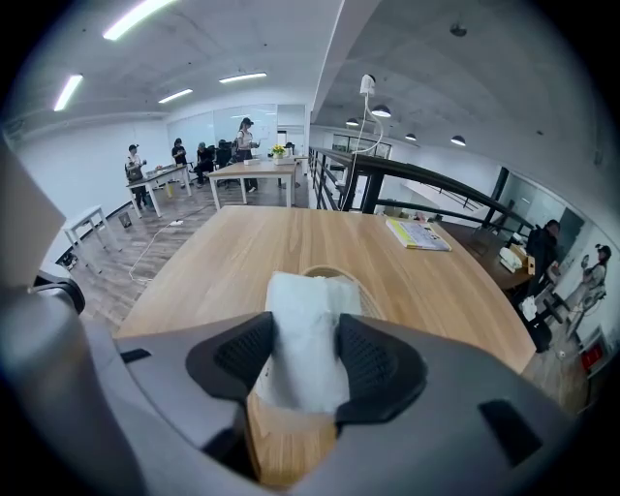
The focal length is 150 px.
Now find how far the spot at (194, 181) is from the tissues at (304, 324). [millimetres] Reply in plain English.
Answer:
Taking depth into account, the tissues at (304, 324) and the spot at (194, 181) are 5725 mm apart.
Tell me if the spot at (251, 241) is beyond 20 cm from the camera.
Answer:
yes
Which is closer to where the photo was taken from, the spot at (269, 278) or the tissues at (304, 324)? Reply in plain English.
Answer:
Depth-wise, of the spot at (269, 278) and the tissues at (304, 324), the nearer is the tissues at (304, 324).
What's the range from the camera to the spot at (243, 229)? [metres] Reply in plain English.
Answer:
The camera sees the spot at (243, 229) at a depth of 0.506 m.
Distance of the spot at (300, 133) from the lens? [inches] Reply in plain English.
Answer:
The spot at (300, 133) lies at roughly 172.9 in from the camera.
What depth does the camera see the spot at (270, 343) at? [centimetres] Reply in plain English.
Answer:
The distance from the camera to the spot at (270, 343) is 9.4 cm.
